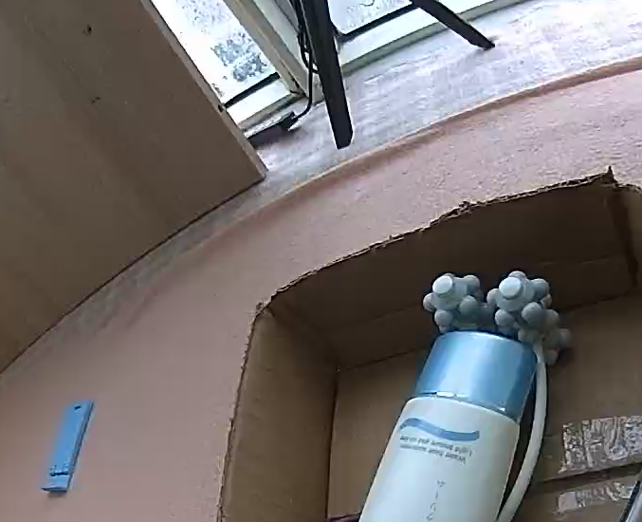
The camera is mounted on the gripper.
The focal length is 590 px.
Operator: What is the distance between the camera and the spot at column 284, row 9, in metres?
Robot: 0.517m from the camera.
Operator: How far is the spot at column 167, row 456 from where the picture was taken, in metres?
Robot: 0.348m.
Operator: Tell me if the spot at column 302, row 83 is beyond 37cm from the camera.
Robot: yes
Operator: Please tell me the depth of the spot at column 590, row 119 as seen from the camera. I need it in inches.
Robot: The spot at column 590, row 119 sits about 12.7in away.
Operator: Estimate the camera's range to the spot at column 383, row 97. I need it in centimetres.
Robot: 49.3cm or so.
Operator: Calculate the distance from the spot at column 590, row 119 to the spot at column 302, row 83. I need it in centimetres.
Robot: They're about 30.9cm apart.
